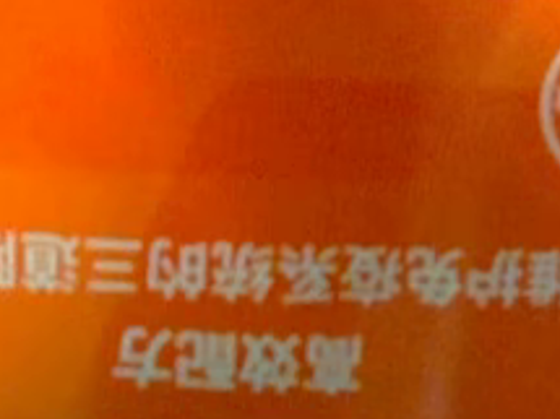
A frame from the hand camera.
How far off is point 209,245 from whoever took this picture? (in cm) Number only.
5.3
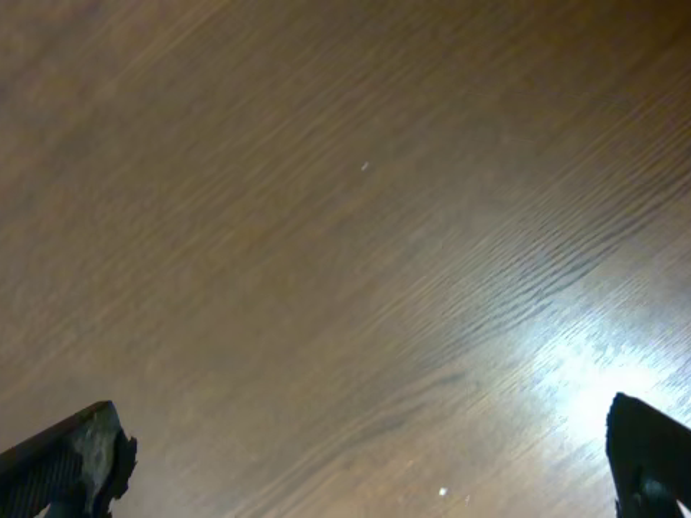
How far off is point 425,84 from whoever took this picture? (in cm) Number only.
28.8
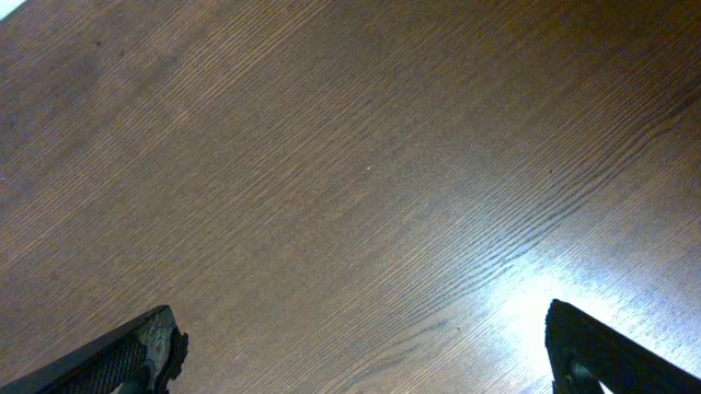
How far off is point 273,114 from whoever took this picture? (in cm) Number only.
29.3
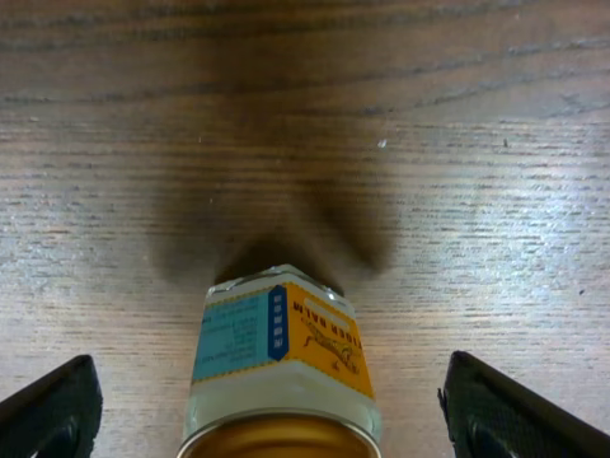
How far off is point 80,426 from whoever took this picture? (in cm) Number only.
8.3
